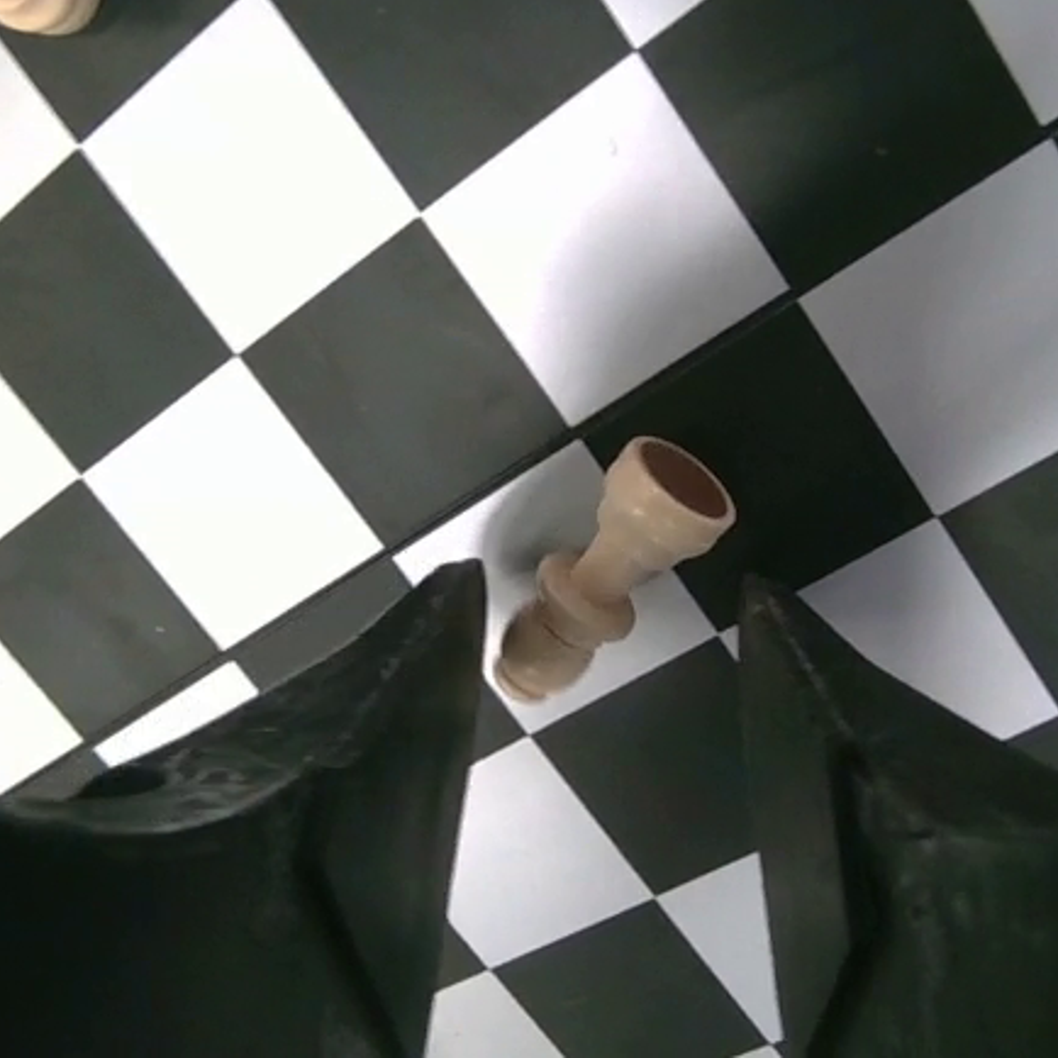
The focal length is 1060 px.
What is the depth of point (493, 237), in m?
0.141
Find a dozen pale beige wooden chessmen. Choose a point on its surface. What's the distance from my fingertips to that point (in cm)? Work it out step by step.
Where the fingertips would meet: pixel (603, 595), depth ≈ 14.9 cm
Dozen pale beige wooden chessmen: pixel (666, 508), depth ≈ 13.0 cm
Forward = object depth − fingertip depth = 13.0 − 14.9 = -1.9 cm
Right of the fingertips ≈ 0.8 cm
Down from the fingertips ≈ -1.3 cm
Total distance = √(forward² + right² + down²) = √((-1.9)² + 0.8² + (-1.3)²) = 2.4 cm
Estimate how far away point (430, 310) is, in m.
0.146
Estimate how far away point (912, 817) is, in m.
0.064
